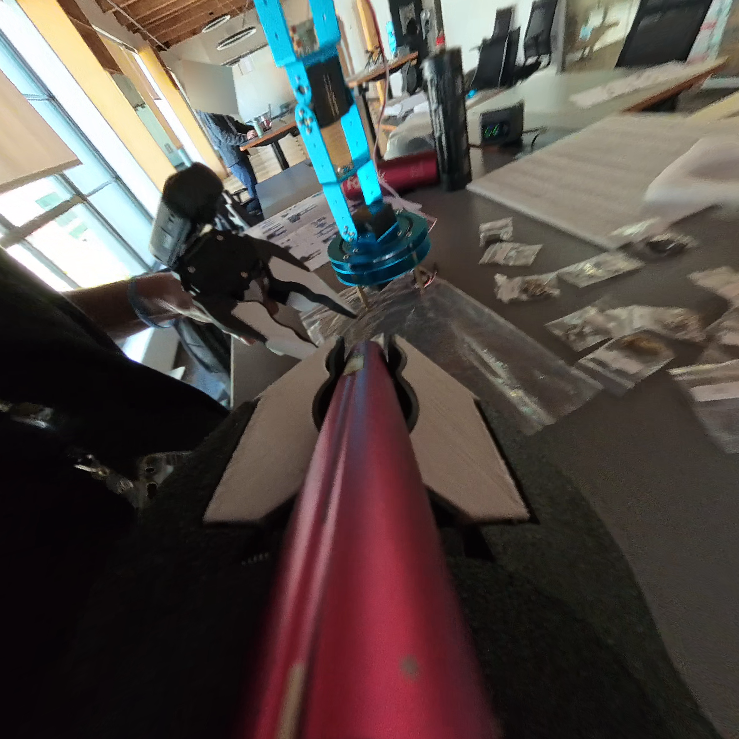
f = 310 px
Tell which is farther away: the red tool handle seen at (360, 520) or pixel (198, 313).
I'd go with pixel (198, 313).
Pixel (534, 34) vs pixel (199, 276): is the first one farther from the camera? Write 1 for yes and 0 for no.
1
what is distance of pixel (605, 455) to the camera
200 mm or so.
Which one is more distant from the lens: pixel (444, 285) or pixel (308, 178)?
It's pixel (308, 178).
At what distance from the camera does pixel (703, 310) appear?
244 mm, roughly.
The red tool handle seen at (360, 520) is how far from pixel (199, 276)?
My estimate is 294 mm.
